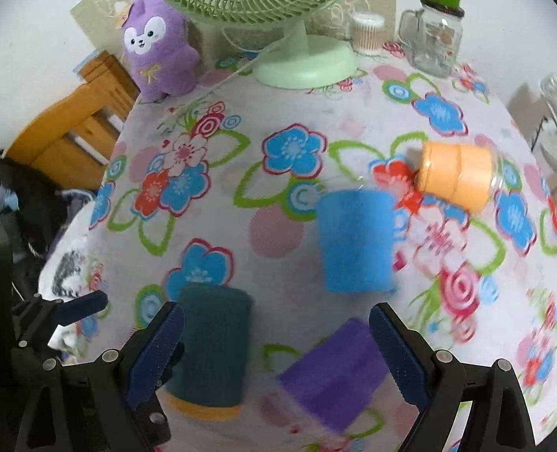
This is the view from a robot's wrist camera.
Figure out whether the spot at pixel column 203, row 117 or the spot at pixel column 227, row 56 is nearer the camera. spot at pixel column 203, row 117
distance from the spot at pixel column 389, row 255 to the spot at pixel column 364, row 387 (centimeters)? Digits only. 9.5
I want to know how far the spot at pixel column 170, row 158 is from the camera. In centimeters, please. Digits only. 31.0
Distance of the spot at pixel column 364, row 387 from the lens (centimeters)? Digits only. 12.6
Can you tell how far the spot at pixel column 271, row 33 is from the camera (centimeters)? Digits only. 36.3
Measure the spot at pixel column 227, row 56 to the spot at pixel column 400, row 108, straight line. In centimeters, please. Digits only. 35.2
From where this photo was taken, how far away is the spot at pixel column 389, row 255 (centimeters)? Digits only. 16.3
